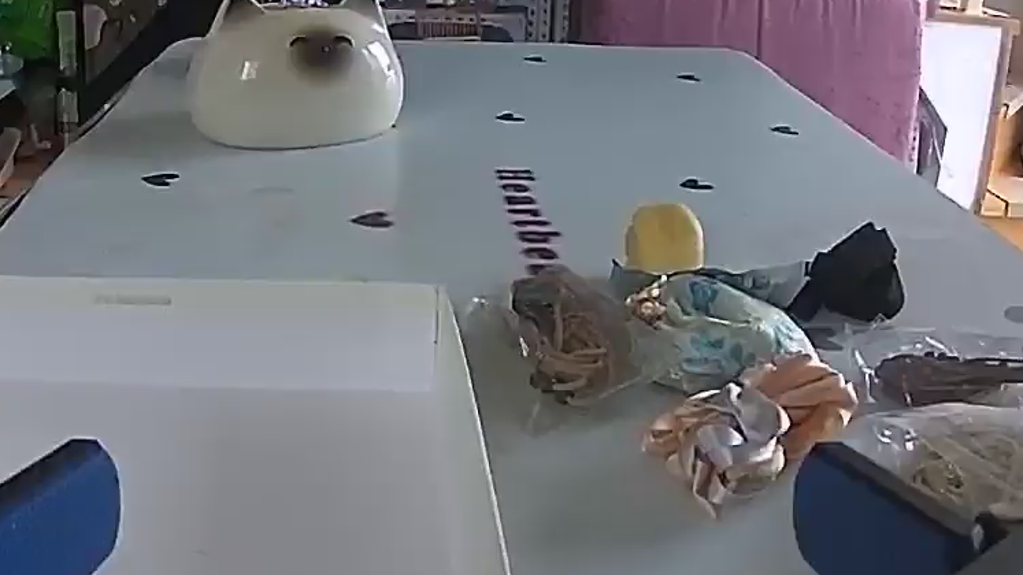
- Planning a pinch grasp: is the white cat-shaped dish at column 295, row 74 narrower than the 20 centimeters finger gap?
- yes
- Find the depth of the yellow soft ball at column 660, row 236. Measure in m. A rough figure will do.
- about 0.55 meters
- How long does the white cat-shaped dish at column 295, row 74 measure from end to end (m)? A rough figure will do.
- about 0.17 meters
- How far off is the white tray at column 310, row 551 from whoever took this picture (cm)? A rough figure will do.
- about 34 centimeters
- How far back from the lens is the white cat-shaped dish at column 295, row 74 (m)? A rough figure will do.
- about 0.78 meters
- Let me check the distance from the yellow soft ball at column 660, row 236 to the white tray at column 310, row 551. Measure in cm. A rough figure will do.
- about 29 centimeters
